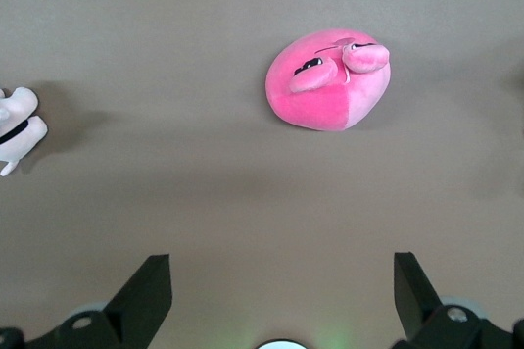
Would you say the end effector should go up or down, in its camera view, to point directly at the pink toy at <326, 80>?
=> up
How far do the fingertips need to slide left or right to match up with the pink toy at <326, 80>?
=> right: 3.7 cm
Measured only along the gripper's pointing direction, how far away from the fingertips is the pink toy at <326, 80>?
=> approximately 32.0 cm
